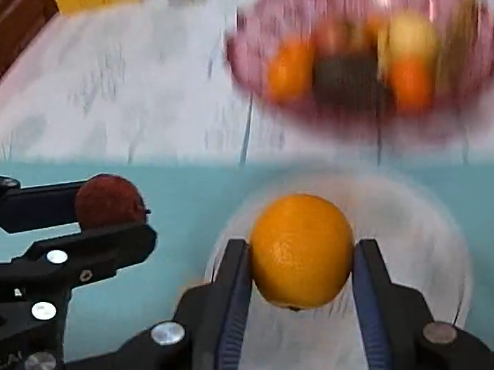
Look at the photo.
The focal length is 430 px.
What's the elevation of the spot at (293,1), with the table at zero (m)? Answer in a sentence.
It's 0.048 m up.
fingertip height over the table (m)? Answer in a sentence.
The drop is 0.186 m.
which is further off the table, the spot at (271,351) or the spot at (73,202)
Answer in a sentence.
It's the spot at (73,202).
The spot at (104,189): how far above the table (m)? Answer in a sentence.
It's 0.182 m up.
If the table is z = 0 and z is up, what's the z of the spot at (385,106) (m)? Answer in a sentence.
It's 0.031 m up.
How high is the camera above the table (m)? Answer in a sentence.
The camera is at 0.306 m.
